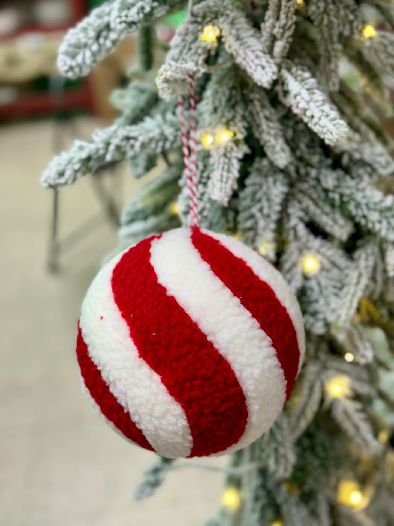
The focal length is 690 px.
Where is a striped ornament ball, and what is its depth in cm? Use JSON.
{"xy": [190, 343], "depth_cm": 33.8}
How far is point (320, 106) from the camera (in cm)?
36.9
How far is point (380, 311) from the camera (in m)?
0.48
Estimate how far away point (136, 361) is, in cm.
34.1
